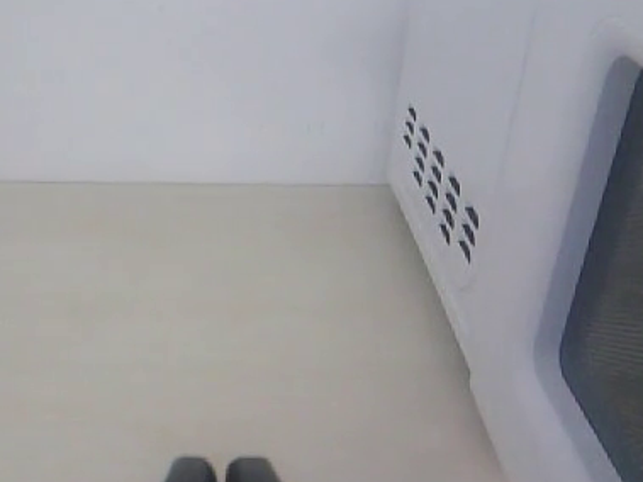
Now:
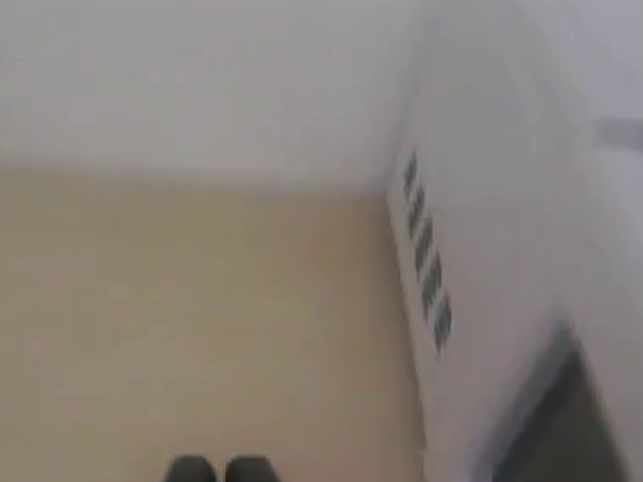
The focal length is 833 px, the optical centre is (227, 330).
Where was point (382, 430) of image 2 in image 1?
[418, 366]
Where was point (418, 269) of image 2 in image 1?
[433, 208]
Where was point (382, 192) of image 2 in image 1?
[384, 177]
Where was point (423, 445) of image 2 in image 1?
[467, 376]
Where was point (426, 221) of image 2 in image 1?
[434, 153]
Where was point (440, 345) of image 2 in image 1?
[469, 250]
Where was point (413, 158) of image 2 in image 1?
[412, 116]
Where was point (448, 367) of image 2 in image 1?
[484, 264]
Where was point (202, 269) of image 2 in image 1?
[203, 252]
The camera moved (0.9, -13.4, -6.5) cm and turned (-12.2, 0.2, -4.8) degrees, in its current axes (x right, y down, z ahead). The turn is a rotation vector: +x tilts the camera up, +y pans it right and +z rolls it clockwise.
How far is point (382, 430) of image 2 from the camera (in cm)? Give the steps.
Match in image 1: (418, 366)
Lens distortion: small
Corrected for the turn = (418, 366) rotated by (12.2, -0.2, 4.8) degrees = (421, 204)
Parallax in y = 204 - 430 = -226 px
Pixels from centre = 204 - 330 = -126 px
Depth = (focal length × move down - pixels from centre × move ahead) / parallax = (833 × (-13.4) - (-126) × (-6.5)) / (-226) = (-11162.2 - 819) / (-226) = -11981.2 / (-226) = 53.0 cm
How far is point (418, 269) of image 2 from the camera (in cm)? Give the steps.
Match in image 1: (433, 208)
Lens distortion: small
Corrected for the turn = (433, 208) rotated by (12.2, -0.2, 4.8) degrees = (459, 38)
Parallax in y = 38 - 269 = -231 px
Pixels from centre = 38 - 330 = -292 px
Depth = (focal length × move down - pixels from centre × move ahead) / parallax = (833 × (-13.4) - (-292) × (-6.5)) / (-231) = (-11162.2 - 1898) / (-231) = -13060.2 / (-231) = 56.5 cm
